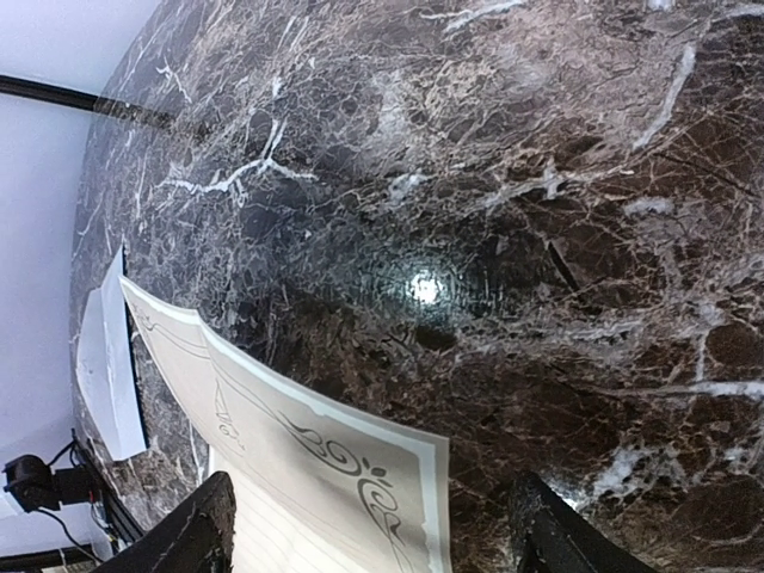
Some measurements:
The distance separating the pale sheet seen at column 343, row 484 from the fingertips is 0.8 centimetres.
